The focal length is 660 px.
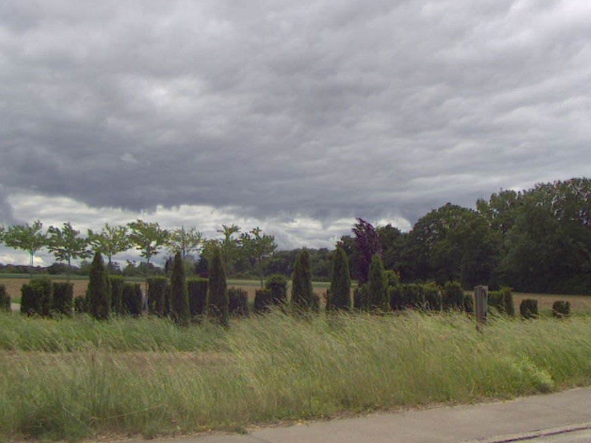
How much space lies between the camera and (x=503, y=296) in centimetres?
2594

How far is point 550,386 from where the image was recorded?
9.59 m

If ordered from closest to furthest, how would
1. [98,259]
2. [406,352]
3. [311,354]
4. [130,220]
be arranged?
[311,354], [406,352], [98,259], [130,220]

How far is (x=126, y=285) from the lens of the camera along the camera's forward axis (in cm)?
2273

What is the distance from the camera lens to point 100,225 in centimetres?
2709

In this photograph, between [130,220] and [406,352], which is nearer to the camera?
[406,352]

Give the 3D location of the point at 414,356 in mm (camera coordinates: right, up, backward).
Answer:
(1676, -1838, -9245)

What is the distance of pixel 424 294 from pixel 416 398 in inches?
618

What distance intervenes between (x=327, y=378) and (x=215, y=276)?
1149 cm

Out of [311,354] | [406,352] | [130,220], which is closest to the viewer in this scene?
[311,354]

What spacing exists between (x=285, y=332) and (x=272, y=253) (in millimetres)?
18275

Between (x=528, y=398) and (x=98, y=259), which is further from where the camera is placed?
(x=98, y=259)

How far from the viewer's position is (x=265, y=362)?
8.11 m

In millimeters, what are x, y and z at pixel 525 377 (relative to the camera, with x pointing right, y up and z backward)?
(3348, -2205, -9650)

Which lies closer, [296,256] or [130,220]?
[296,256]

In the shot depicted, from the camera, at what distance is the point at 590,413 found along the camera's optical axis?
7.73 m

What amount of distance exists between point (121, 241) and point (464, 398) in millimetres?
20931

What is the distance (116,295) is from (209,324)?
16.4 ft

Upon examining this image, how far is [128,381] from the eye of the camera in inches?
282

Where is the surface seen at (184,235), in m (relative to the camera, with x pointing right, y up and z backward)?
(-4.69, -0.58, -27.45)

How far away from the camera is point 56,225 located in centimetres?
2668

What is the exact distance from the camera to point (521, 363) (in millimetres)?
9869

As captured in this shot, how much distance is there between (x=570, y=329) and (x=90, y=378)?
8.99 meters
